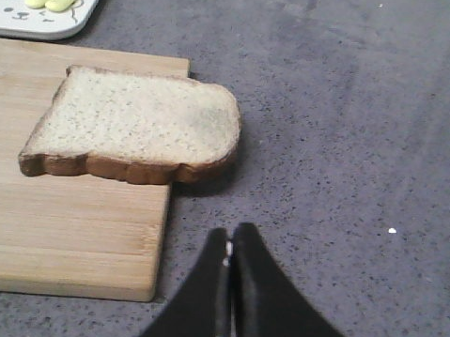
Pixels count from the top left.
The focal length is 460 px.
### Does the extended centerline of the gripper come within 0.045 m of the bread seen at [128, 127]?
no

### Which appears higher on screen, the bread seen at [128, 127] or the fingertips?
the bread seen at [128, 127]

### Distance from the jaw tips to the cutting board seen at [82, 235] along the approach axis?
0.132 m

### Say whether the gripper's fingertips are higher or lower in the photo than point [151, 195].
lower

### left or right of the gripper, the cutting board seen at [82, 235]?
left

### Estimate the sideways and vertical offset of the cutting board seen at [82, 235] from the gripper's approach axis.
left by 0.088 m, down by 0.078 m

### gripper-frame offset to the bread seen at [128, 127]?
left by 0.074 m, down by 0.037 m, forward by 0.205 m

